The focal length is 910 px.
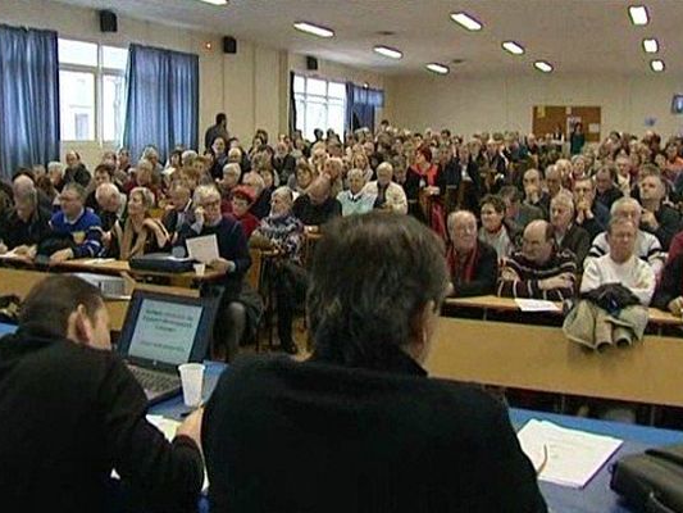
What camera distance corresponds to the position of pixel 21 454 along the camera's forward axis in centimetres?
162

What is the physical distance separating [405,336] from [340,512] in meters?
0.25

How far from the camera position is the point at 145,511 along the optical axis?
5.88 feet

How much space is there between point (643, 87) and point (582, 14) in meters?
10.9

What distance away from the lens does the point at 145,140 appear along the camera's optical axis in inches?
472

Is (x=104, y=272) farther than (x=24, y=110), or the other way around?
(x=24, y=110)

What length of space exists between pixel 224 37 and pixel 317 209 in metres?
7.22

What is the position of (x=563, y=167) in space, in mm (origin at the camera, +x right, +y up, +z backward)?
(1911, 768, -7853)

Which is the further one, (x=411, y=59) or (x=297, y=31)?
(x=411, y=59)

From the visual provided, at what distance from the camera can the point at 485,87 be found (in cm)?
2207

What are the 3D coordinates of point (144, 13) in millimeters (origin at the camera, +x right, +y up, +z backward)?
(-2465, 3034, -11444)

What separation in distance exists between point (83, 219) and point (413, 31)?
8.08 meters

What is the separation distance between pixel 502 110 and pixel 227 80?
9.71 meters

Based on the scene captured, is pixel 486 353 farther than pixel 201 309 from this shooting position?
Yes

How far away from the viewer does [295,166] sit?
10022 millimetres

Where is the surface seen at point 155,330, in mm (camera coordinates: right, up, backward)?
(-520, -206, -2563)

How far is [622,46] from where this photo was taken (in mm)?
14689

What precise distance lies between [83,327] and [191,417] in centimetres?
30

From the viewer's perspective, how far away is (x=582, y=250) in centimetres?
528

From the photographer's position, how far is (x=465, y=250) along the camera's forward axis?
4.68m

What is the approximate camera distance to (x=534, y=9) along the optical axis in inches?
413

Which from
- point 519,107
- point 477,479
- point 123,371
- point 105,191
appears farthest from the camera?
point 519,107

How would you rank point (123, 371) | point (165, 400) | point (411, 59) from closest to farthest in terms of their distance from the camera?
point (123, 371) → point (165, 400) → point (411, 59)
